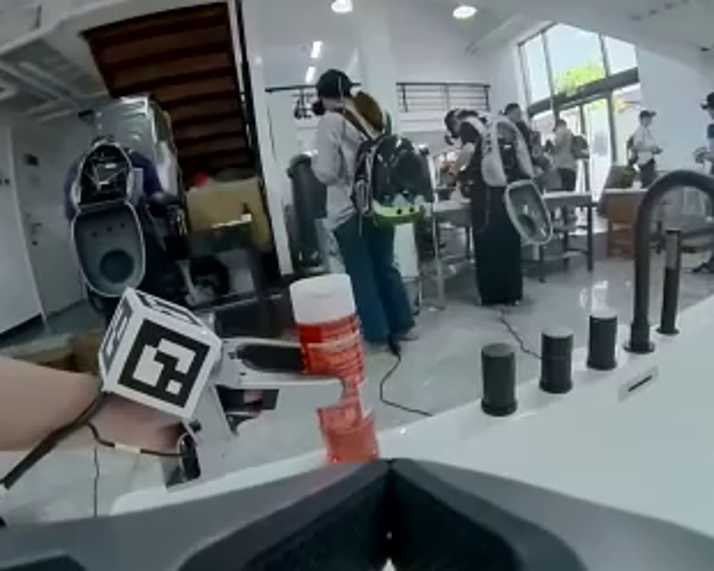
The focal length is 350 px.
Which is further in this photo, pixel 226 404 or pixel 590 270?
pixel 590 270

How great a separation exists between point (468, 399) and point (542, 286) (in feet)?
6.141

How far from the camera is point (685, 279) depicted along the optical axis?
241.0 centimetres

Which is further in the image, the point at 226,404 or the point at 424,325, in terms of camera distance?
the point at 424,325

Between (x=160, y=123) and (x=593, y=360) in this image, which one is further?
(x=160, y=123)

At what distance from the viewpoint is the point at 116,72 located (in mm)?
2727

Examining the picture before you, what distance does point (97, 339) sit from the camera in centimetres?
246.6

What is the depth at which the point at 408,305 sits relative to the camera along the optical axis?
2.197m

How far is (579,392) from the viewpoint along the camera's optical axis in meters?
0.405

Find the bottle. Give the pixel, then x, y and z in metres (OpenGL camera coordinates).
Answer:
(337, 369), at (-0.019, -0.079, -0.320)

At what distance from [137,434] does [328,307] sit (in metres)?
0.191

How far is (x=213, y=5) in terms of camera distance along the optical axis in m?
2.450

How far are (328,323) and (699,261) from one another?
462.9cm

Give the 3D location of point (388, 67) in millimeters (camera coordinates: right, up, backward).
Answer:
(225, 1761, -2516)

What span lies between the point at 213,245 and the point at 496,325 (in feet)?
6.362

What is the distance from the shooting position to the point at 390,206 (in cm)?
163.1

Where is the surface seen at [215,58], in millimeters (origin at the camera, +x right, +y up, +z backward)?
(-1435, 2227, -2974)

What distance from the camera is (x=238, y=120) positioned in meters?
3.756
